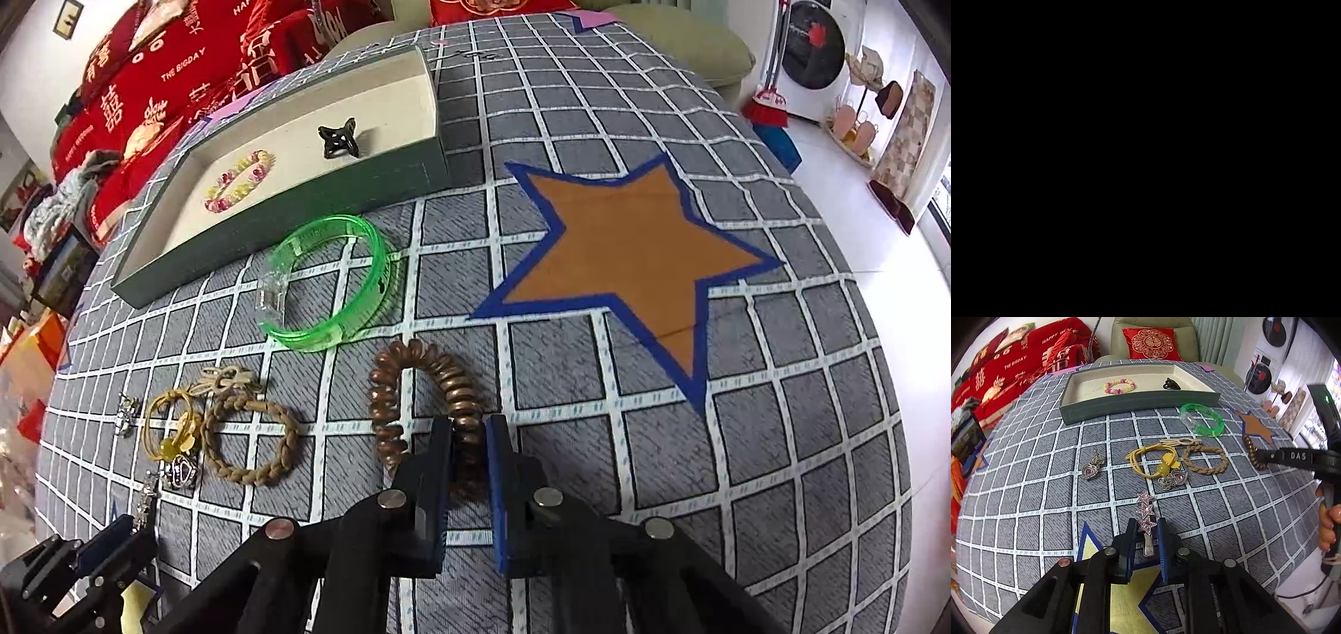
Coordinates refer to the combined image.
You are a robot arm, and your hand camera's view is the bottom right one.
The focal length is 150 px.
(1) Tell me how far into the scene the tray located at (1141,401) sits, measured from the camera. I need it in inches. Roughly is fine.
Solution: 8 in
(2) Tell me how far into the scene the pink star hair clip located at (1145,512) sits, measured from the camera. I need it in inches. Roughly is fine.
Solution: 5 in
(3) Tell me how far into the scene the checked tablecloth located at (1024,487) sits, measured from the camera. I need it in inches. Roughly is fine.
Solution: 5 in
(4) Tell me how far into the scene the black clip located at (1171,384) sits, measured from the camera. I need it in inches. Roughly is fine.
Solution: 10 in
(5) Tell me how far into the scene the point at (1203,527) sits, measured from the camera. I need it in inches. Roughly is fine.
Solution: 5 in
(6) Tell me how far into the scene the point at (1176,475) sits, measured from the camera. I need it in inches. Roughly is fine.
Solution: 6 in
